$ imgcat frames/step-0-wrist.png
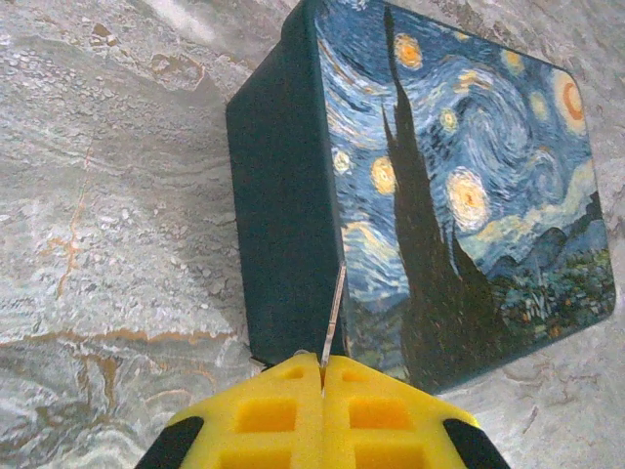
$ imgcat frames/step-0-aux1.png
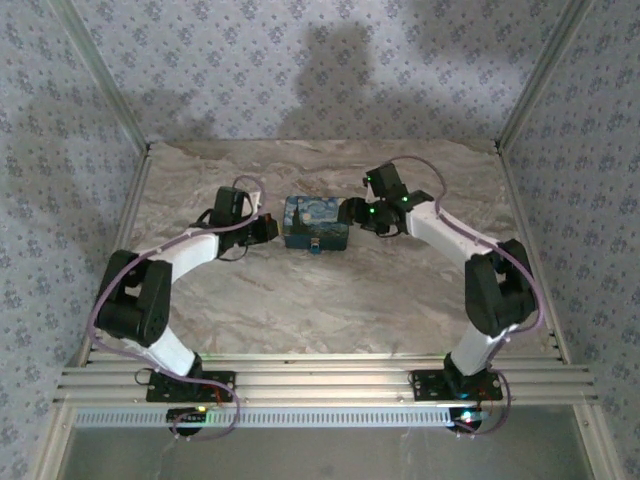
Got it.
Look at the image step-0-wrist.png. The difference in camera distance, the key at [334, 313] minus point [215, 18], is -76 mm.
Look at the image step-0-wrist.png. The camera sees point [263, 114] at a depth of 136 mm.
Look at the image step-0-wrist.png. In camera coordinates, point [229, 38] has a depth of 178 mm.
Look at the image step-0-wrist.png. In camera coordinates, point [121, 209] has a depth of 144 mm.
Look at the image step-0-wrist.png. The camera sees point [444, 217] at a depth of 128 mm.
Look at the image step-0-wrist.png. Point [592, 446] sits 305 mm from the camera.
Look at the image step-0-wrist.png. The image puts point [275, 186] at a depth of 131 mm.
